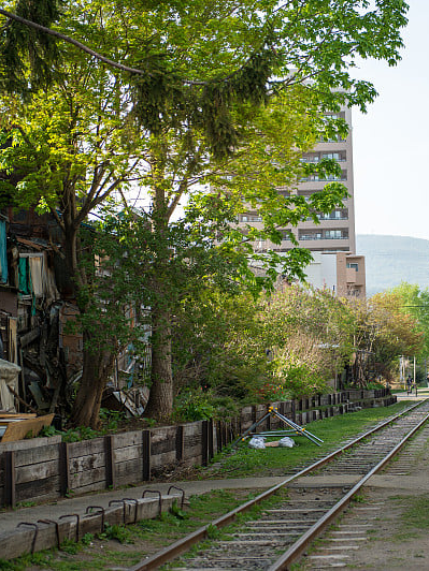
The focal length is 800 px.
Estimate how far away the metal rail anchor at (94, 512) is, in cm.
1100.0
